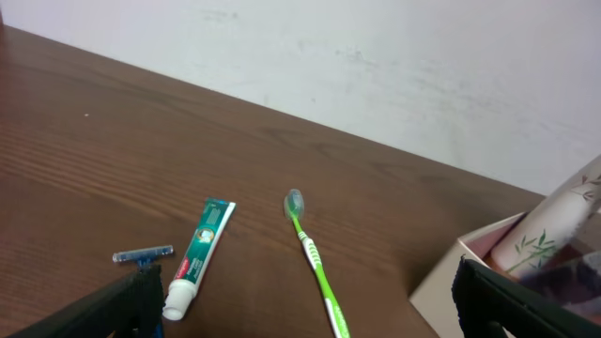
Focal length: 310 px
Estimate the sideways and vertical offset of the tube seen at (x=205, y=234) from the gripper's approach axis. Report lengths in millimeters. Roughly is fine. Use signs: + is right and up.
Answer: (-91, -107)
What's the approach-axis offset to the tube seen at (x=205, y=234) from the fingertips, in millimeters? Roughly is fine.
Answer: 158
